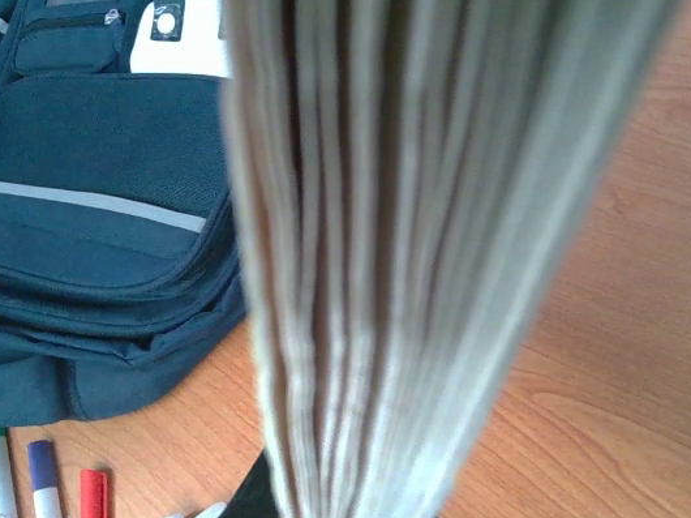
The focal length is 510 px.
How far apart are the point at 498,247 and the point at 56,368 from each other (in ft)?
0.97

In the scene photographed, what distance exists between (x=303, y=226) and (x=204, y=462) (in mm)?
258

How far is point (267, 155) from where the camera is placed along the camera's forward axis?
0.07 metres

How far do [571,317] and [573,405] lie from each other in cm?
4.6

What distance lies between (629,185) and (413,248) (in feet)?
0.93

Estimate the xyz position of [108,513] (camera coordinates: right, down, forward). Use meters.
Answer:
(-0.135, 0.145, 0.283)

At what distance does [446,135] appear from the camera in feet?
0.21

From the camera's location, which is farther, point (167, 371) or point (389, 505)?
point (167, 371)

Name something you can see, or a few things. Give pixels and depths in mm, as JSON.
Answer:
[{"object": "bag", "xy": [73, 234], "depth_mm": 307}]

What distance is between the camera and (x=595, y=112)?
6.7 centimetres

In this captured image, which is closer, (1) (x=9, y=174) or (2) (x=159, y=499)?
(2) (x=159, y=499)

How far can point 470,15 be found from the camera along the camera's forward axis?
0.06m

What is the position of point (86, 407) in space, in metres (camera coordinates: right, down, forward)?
(-0.152, 0.087, 0.292)

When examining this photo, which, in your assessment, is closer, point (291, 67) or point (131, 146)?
point (291, 67)

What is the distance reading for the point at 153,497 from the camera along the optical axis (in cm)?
28.1

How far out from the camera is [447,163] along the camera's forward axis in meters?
0.06

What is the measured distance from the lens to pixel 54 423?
0.32m

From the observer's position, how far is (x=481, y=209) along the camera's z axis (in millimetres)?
66
